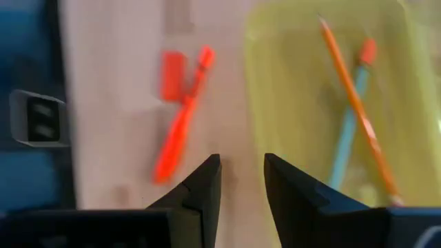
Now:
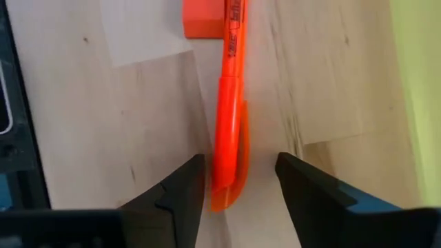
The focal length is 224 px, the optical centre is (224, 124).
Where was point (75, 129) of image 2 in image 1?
[116, 150]
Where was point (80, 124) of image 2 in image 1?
[119, 148]
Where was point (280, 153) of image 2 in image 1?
on the gripper
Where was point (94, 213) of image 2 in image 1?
on the gripper
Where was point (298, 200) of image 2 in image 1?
on the gripper
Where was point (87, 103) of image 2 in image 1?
[124, 138]
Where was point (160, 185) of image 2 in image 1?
on the gripper
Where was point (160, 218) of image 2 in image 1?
on the gripper
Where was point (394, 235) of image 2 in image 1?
on the gripper
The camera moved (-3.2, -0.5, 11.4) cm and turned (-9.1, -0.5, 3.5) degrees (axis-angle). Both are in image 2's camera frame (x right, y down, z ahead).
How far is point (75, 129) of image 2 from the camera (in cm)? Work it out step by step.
Same point in image 1: (116, 150)
Lens distortion: small
With the camera's turn undone = (116, 150) rotated by (9.1, 0.5, -3.5) degrees = (120, 121)
Disparity in x = 120 - 75 = 45 px
Pixels from centre = 120 - 224 = -104 px
Depth = (focal length * move right - pixels from centre * move ahead) / disparity = (224 * (-3.2) - (-104) * 11.4) / 45 = (-716.8 - (-1185.6)) / 45 = 468.8 / 45 = 10.4 cm
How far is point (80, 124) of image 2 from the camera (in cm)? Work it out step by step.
Same point in image 1: (119, 148)
Lens distortion: small
With the camera's turn undone = (119, 148) rotated by (9.1, 0.5, -3.5) degrees = (123, 119)
Disparity in x = 123 - 80 = 43 px
Pixels from centre = 123 - 224 = -101 px
Depth = (focal length * move right - pixels from centre * move ahead) / disparity = (224 * (-3.2) - (-101) * 11.4) / 43 = (-716.8 - (-1151.4)) / 43 = 434.6 / 43 = 10.1 cm
